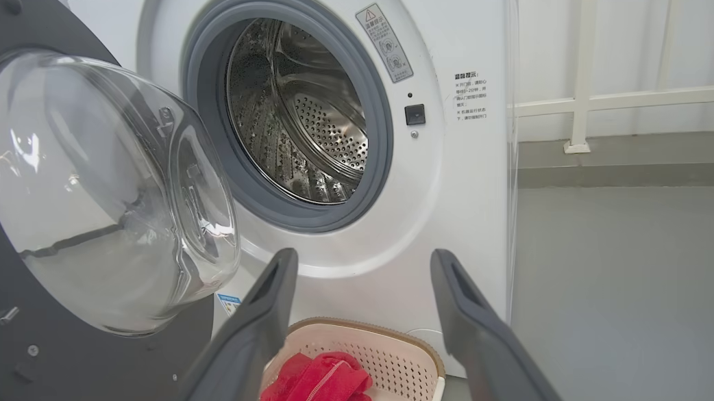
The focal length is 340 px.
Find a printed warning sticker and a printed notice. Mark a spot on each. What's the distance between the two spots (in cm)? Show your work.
Printed warning sticker: at (370, 17), depth: about 33.5 cm
Printed notice: at (471, 85), depth: about 31.6 cm
Offset in the image plane: about 12.2 cm
Depth offset = 33.5 - 31.6 = 1.9 cm
Distance = sqrt(offset in the image plane^2 + depth offset^2) = sqrt(12.2^2 + 1.9^2) = 12.3 cm
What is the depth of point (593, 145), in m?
1.05
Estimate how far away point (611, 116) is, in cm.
103.5
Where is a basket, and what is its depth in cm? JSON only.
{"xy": [400, 360], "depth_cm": 49.9}
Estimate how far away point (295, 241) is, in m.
0.55
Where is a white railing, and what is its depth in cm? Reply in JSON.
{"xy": [586, 102], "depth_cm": 92.4}
